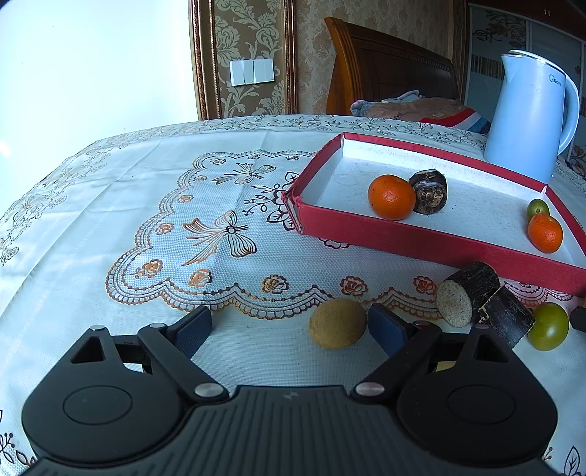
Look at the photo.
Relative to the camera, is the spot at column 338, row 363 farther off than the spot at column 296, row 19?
No
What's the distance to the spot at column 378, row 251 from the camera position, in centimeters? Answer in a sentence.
The camera's distance to the spot at column 378, row 251 comes out to 20.5 cm.
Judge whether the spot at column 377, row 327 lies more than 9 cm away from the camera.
Yes
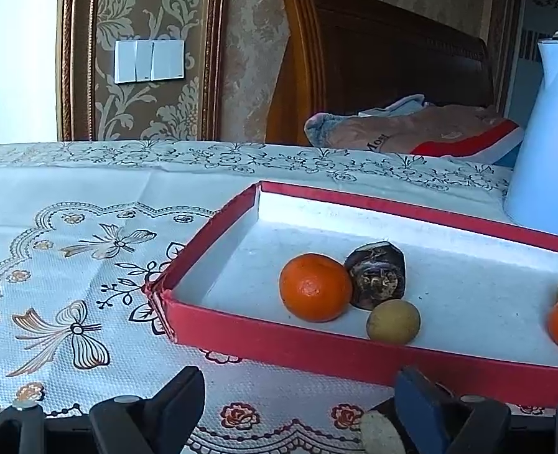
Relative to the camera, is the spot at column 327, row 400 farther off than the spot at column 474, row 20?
No
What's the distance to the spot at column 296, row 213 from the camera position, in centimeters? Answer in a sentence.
The camera's distance to the spot at column 296, row 213 comes out to 40.0 cm.
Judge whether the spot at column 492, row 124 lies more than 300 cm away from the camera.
No
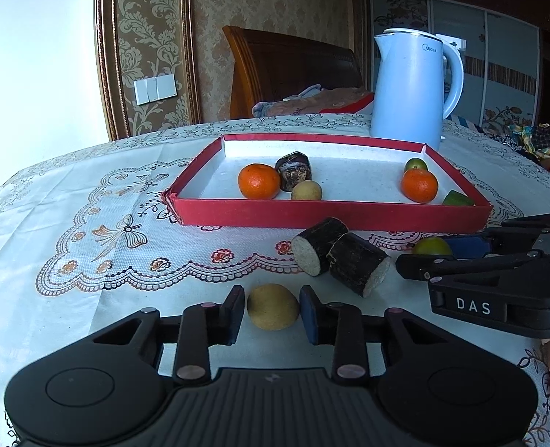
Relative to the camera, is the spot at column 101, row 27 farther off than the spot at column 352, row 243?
Yes
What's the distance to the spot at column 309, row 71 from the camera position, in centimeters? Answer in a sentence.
The camera's distance to the spot at column 309, row 71 comes out to 157.7 cm.
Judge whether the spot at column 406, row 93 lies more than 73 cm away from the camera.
No
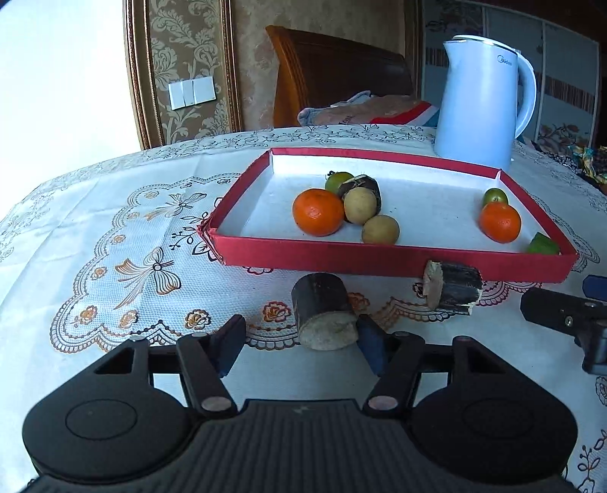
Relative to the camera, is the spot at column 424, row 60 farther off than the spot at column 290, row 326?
Yes
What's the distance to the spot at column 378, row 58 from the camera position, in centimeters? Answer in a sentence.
The camera's distance to the spot at column 378, row 58 comes out to 164.6 cm.
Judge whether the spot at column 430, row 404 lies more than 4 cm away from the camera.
Yes
